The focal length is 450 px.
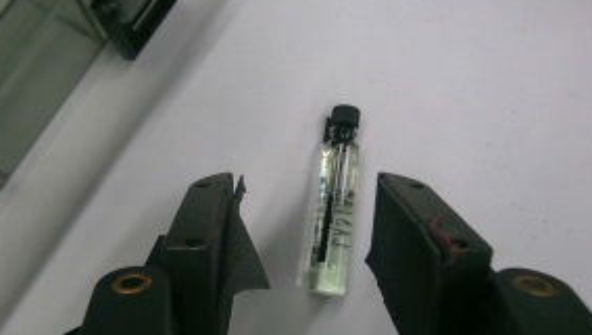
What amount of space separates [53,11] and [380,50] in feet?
0.30

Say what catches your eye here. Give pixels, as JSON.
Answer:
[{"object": "small glass vial", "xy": [334, 209]}]

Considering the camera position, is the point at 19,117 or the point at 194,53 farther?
the point at 194,53

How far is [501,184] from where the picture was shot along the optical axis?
0.453 feet

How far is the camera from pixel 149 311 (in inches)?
2.29

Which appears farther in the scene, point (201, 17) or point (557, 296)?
point (201, 17)

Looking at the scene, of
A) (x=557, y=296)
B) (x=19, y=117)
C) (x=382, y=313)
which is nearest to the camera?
(x=557, y=296)

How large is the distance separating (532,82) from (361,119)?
0.06 metres

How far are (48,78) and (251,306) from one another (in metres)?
0.08

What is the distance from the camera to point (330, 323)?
12.2cm

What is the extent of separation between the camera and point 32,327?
4.32 inches

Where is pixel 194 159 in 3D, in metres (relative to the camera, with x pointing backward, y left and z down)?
(-0.126, 0.029, -0.002)

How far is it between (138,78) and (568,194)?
0.430 feet

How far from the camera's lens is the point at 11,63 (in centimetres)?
8.9

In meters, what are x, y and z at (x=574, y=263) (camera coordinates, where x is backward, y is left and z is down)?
(-0.136, -0.081, 0.028)

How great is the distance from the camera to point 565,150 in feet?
0.47

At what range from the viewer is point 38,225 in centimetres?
11.5

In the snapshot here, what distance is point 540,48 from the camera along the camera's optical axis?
15.0 cm
